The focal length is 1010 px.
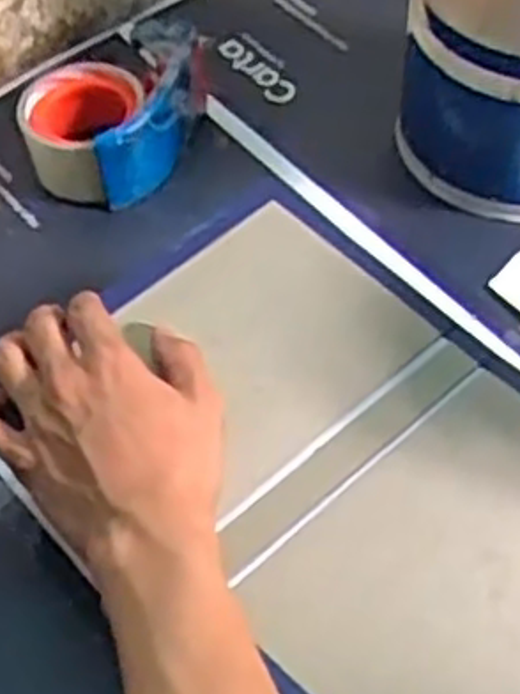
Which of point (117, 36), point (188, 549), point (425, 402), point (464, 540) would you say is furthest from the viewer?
point (117, 36)

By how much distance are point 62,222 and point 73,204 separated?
1.6 centimetres

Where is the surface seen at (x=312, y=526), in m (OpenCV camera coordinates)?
(0.024, 0.082, 0.456)

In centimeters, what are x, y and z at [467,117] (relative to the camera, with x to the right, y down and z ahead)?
(13.8, -14.7, 69.6)

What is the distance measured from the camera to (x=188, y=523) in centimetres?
41.9

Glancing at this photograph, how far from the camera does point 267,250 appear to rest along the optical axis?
1.807 ft

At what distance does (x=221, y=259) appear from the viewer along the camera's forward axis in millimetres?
552

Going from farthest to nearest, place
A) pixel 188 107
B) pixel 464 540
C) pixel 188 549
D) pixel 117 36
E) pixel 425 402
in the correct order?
pixel 117 36 → pixel 188 107 → pixel 425 402 → pixel 464 540 → pixel 188 549

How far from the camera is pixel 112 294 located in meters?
0.709

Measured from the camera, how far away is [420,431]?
491 mm

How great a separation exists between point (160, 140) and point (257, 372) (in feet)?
0.805

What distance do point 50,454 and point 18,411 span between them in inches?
1.55

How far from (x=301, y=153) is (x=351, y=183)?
5.0 cm

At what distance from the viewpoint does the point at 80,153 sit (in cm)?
70.7

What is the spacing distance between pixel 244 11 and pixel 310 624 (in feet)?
1.894

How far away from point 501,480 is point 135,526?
0.578ft

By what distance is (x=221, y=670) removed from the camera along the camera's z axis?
35.7 cm

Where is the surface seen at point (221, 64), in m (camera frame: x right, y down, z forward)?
(-0.027, -0.209, 0.820)

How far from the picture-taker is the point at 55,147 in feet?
2.323

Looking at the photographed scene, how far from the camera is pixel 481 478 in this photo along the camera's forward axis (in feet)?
1.553

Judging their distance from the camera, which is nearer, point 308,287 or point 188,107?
point 308,287

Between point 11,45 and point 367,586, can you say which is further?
point 11,45

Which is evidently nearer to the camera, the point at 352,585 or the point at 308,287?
the point at 352,585
